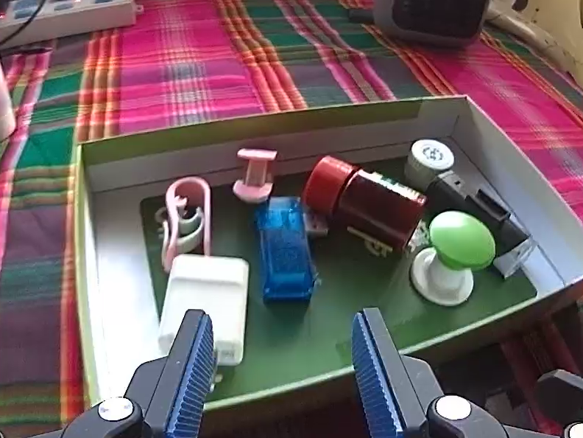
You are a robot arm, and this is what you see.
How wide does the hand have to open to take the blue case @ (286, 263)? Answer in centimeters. Close to 2.2 centimeters.
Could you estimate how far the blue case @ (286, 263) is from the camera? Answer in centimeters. The camera is 19.6 centimeters from the blue case @ (286, 263).
